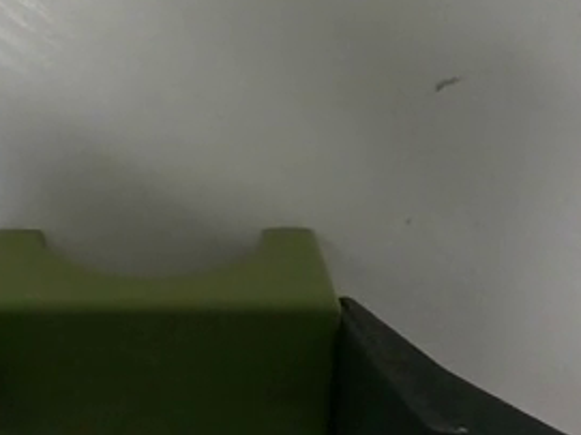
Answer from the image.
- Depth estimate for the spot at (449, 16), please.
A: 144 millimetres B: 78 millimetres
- A: 144 millimetres
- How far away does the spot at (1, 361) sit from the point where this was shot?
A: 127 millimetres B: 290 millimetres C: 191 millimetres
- A: 127 millimetres
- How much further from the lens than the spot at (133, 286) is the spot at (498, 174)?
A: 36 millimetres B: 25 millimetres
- B: 25 millimetres
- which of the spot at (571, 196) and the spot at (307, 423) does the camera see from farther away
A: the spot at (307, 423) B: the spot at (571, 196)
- B: the spot at (571, 196)
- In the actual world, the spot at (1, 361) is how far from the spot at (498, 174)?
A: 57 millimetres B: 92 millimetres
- B: 92 millimetres
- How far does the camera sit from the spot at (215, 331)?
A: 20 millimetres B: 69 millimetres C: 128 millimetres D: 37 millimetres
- C: 128 millimetres
